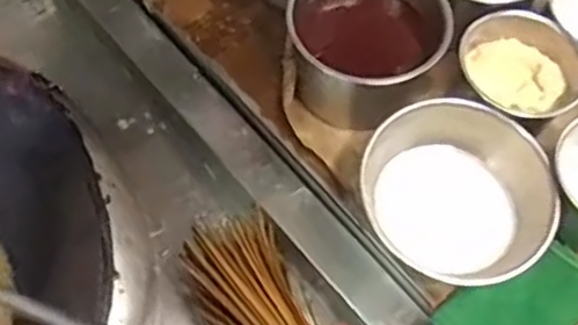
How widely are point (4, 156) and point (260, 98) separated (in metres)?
0.28

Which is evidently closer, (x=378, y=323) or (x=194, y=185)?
(x=378, y=323)

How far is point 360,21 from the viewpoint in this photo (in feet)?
2.48

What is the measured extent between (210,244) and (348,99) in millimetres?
207

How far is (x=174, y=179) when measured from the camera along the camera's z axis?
839 millimetres

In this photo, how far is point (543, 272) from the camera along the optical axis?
0.70 meters

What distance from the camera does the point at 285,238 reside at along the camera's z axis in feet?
2.44

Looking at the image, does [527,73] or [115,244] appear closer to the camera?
[115,244]

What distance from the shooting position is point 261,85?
813 mm

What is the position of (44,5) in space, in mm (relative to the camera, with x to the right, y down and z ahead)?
(-323, -206, 921)

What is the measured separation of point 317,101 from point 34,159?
0.967ft

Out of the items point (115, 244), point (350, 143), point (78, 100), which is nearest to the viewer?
point (115, 244)

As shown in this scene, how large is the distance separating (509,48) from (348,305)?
0.31 m

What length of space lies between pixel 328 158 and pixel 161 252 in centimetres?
20.9

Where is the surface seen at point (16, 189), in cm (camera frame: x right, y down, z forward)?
(-26.8, 2.7, 70.2)

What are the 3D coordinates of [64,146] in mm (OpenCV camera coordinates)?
(-220, -15, 698)

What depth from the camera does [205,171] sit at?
829 mm

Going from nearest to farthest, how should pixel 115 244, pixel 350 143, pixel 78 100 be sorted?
pixel 115 244 → pixel 350 143 → pixel 78 100

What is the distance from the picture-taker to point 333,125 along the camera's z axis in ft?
2.54

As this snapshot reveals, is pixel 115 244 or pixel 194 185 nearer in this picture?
pixel 115 244

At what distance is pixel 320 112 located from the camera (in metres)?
0.77

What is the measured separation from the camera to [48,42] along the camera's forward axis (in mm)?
901

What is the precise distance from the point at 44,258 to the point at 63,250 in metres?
0.02
